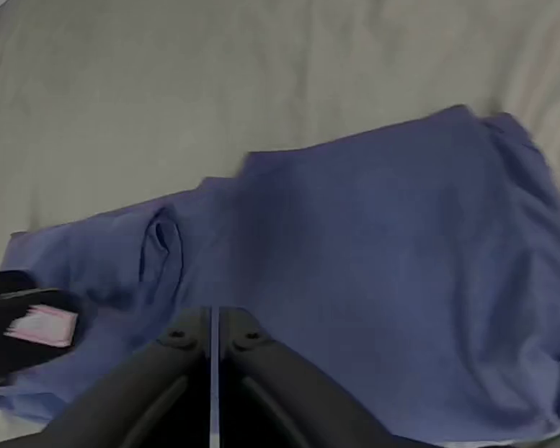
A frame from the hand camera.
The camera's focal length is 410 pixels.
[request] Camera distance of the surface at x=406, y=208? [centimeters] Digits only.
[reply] 21.9
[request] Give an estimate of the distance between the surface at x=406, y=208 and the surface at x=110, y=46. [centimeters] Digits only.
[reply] 44.1
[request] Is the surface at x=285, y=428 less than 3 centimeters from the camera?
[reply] No
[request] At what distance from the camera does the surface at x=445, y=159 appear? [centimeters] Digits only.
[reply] 21.8
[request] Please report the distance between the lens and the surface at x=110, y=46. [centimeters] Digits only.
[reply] 46.8
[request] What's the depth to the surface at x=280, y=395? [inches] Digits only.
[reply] 2.9
